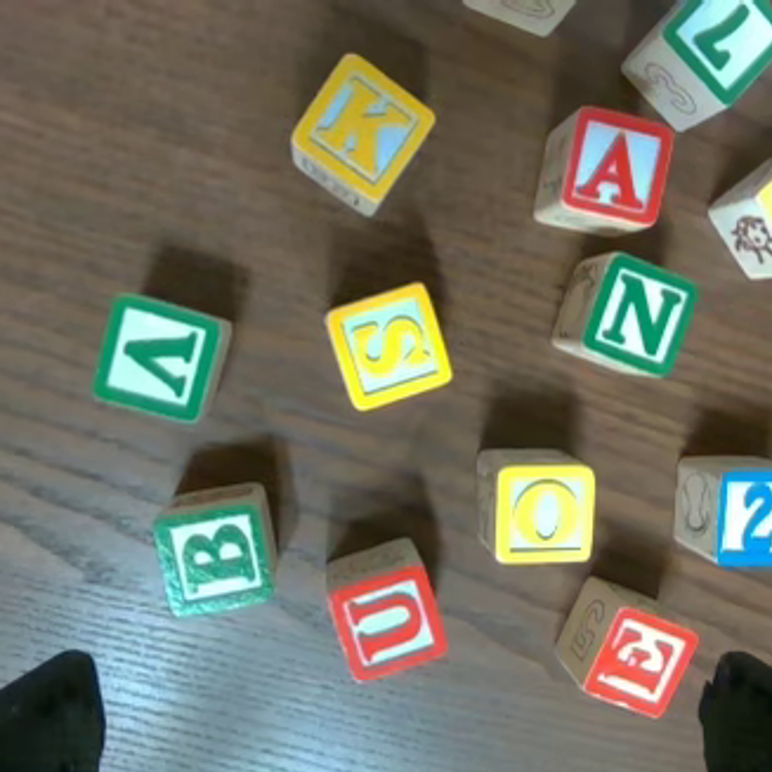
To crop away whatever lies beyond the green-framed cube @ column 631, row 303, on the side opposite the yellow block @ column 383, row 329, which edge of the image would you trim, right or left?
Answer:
right
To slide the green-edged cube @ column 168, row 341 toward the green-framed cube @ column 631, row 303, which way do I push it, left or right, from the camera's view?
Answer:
right
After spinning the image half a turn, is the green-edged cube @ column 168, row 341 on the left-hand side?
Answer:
no
